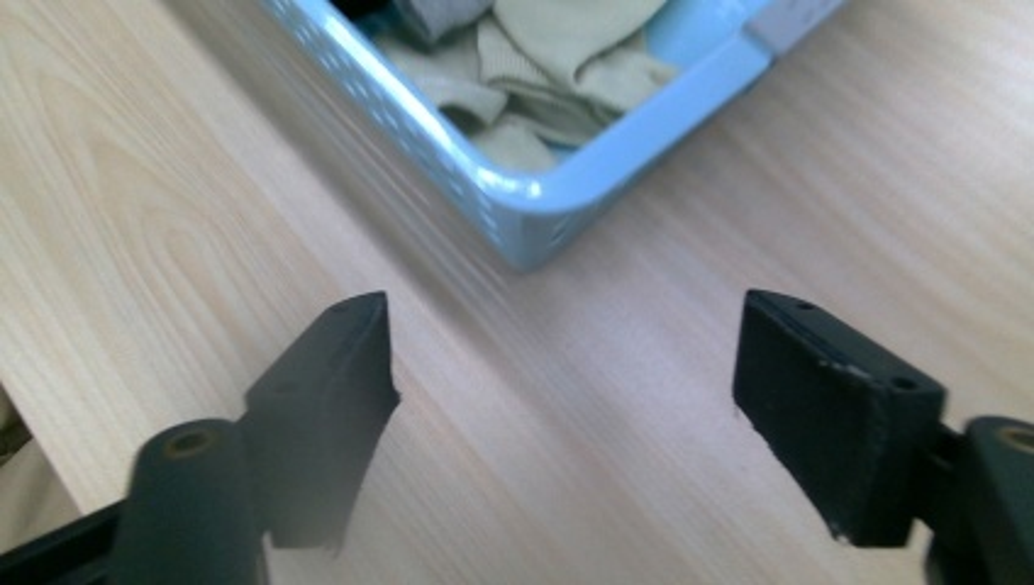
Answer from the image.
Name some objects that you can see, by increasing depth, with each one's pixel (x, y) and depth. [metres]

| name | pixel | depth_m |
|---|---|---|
| blue plastic basket | [720, 47] | 0.111 |
| beige cloth | [527, 76] | 0.180 |
| gray cloth | [569, 42] | 0.182 |

